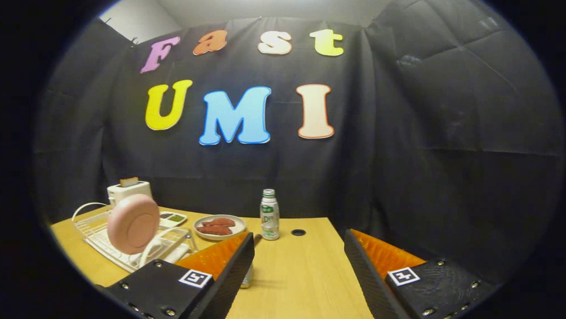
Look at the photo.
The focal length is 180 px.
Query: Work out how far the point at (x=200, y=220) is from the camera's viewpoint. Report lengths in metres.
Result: 0.640 meters from the camera.
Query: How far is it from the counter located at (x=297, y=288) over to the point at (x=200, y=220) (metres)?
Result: Roughly 0.507 meters.
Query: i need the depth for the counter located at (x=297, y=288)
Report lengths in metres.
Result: About 0.280 meters.
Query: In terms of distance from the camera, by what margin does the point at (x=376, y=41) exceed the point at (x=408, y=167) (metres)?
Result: 0.137 meters.
